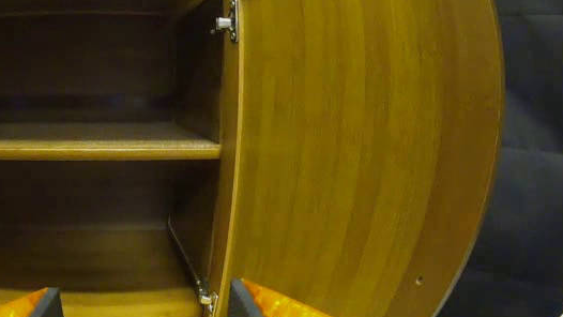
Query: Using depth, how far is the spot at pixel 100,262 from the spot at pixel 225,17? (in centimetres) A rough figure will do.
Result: about 52 centimetres
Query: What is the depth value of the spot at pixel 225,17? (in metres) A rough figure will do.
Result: about 0.37 metres
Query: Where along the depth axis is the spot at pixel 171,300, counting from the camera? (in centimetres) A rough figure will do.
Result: about 49 centimetres
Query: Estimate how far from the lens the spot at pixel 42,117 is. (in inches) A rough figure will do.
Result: about 21 inches
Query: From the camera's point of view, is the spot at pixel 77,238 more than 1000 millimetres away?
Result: no
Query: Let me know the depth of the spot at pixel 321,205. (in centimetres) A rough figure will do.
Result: about 27 centimetres
